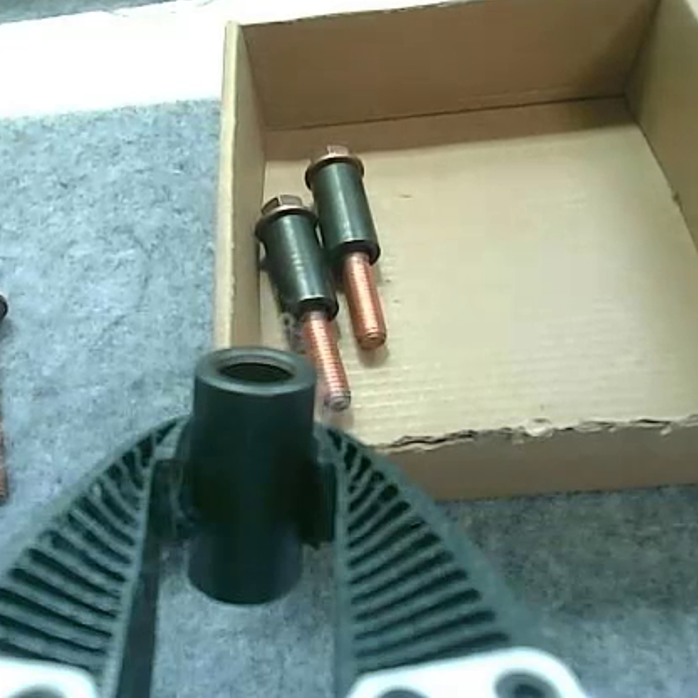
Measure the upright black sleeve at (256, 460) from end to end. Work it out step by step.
True span ≈ 4.1 cm
Edge pixels: (251, 605), (260, 348)
Span in the image = √((260 − 251)² + (605 − 348)²) = 257 px
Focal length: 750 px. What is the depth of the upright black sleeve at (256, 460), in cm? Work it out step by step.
Depth = focal length × true span / span in the image = 750 × 4.1 / 257 = 12.0 cm
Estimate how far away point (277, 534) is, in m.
0.119
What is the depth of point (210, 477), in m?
0.117
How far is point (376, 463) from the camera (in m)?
0.113
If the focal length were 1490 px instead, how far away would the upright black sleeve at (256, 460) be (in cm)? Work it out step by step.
Depth = focal length × true span / span in the image = 1490 × 4.1 / 257 = 23.8 cm
